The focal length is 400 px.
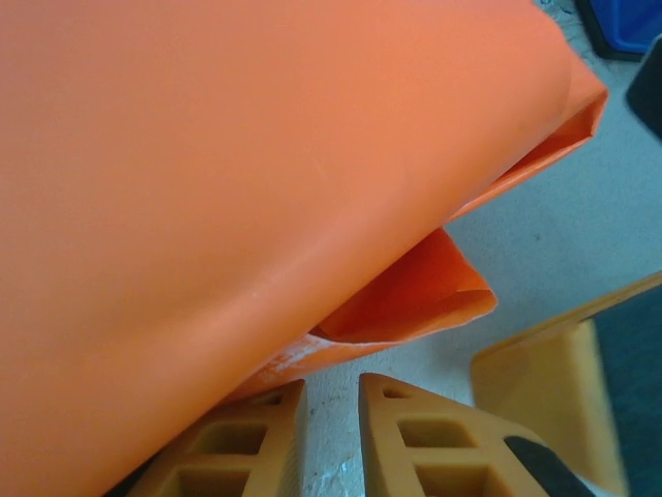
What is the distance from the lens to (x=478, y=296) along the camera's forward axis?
92 millimetres

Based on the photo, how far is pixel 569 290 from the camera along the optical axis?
0.533 ft

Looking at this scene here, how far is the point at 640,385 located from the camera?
0.265 ft

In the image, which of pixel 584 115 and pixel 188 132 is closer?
pixel 188 132

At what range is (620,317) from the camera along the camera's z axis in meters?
0.083

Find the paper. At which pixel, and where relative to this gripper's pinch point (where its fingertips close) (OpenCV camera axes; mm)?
(259, 155), offset (-9, -45, -46)

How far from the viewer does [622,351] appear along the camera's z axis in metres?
0.083

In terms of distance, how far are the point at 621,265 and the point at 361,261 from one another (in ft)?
0.569

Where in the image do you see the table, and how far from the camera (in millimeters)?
(579,238), 173 millimeters

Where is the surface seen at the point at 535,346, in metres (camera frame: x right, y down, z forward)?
(0.049, 0.024, 0.095)

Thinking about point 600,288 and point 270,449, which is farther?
point 600,288

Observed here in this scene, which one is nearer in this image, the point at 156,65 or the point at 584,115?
the point at 156,65

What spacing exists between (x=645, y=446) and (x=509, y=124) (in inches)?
2.75

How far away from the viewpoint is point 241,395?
74 millimetres

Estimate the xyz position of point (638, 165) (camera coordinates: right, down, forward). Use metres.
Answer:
(0.157, -0.041, 0.201)

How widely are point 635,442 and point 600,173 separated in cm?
14.9

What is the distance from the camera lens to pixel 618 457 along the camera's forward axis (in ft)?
0.266

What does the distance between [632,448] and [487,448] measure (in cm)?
4.3

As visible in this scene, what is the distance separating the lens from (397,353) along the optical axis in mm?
131
